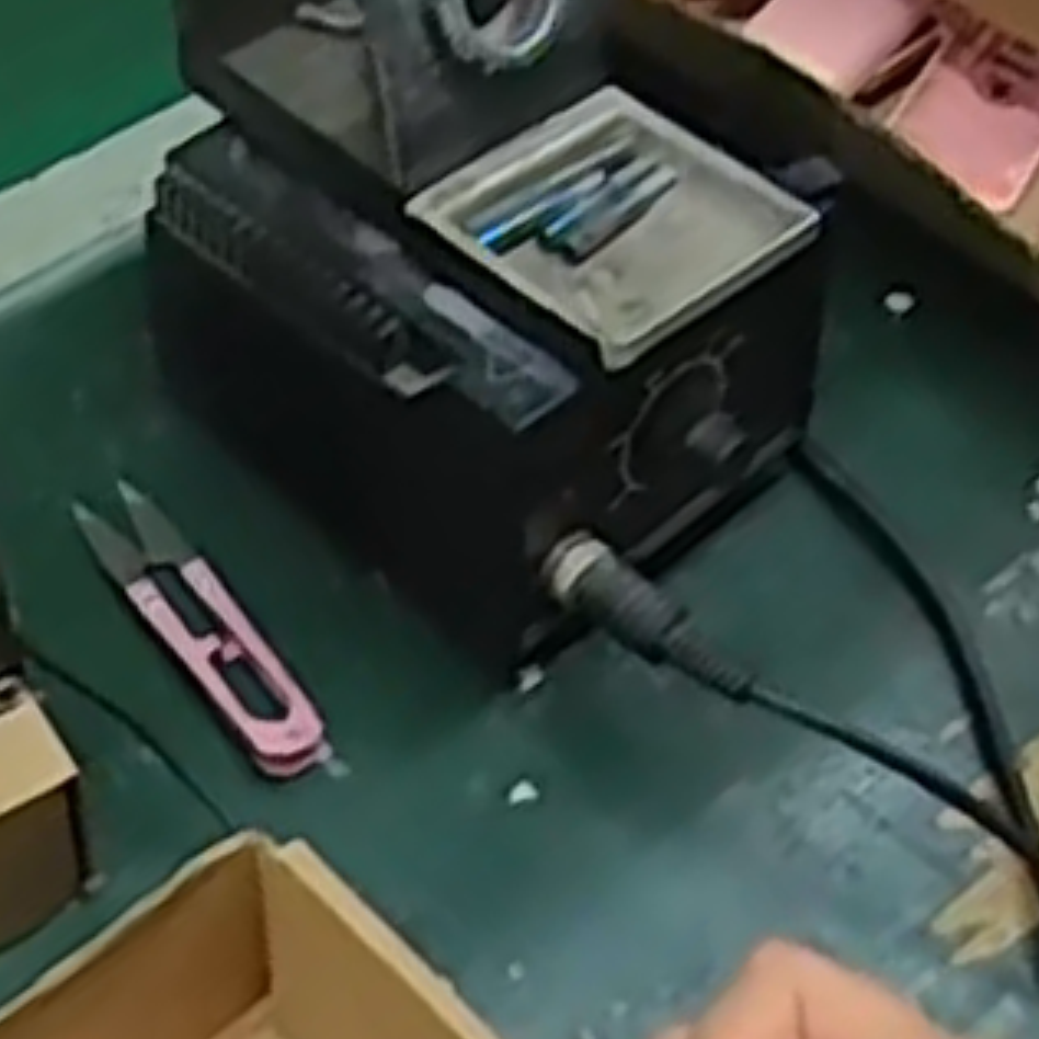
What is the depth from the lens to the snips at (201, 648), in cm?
54.0
